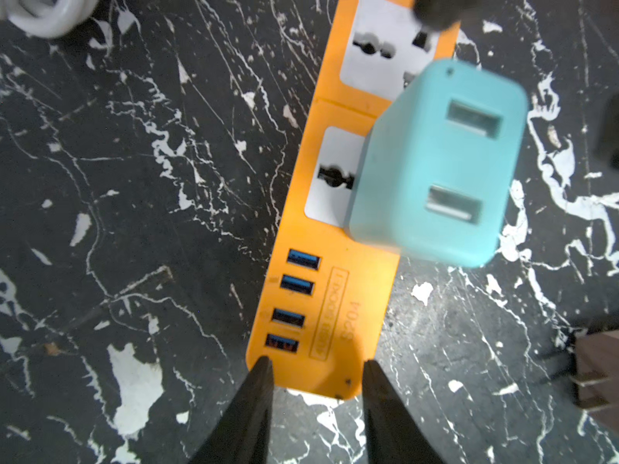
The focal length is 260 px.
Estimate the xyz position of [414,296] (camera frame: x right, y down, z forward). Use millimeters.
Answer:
(54, 31, 131)

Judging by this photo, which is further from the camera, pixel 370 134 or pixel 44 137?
pixel 44 137

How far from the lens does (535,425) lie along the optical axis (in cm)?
13.9

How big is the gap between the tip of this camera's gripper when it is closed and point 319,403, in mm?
46

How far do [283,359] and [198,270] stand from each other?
5.7cm

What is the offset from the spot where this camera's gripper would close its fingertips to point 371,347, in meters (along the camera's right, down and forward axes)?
(0.019, -0.008, 0.002)

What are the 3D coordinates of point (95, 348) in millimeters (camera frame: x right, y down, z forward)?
(-96, 49, 122)

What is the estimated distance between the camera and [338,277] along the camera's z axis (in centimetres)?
9.6

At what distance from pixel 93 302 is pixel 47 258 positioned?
0.03 metres

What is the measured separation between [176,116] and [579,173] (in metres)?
0.21

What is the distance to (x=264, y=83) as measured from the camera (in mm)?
121

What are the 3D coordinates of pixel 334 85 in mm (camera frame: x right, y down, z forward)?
(9, -50, 93)

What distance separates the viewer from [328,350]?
0.10 m

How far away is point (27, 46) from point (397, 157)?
6.42 inches

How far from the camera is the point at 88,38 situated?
0.12 meters

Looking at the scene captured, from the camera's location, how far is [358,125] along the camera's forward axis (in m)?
0.09

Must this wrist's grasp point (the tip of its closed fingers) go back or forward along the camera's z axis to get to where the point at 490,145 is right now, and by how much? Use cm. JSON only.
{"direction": "back", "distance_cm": 4.5}

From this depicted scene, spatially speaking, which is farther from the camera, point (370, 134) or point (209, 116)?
point (209, 116)

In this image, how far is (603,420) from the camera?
0.13 m

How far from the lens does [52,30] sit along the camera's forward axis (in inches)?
4.20

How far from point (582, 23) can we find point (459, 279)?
0.14 metres

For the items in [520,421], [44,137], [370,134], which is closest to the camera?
[370,134]

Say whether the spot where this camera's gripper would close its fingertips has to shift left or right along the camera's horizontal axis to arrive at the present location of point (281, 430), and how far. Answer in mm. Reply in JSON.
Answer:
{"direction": "left", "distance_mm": 18}

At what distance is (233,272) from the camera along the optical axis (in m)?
0.12

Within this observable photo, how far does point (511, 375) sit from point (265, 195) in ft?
0.52

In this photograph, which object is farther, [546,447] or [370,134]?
[546,447]

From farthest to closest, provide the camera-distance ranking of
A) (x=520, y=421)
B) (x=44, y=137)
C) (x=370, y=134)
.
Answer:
(x=520, y=421)
(x=44, y=137)
(x=370, y=134)
